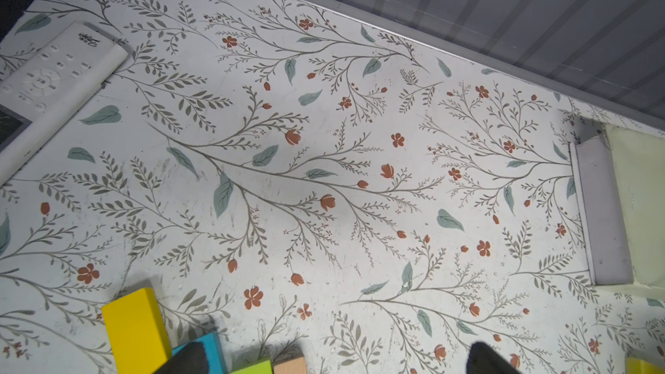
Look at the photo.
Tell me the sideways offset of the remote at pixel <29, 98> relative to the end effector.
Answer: 255 millimetres left
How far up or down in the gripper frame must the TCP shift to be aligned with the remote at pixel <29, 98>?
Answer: 55 millimetres up
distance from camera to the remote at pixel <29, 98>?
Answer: roughly 229 millimetres
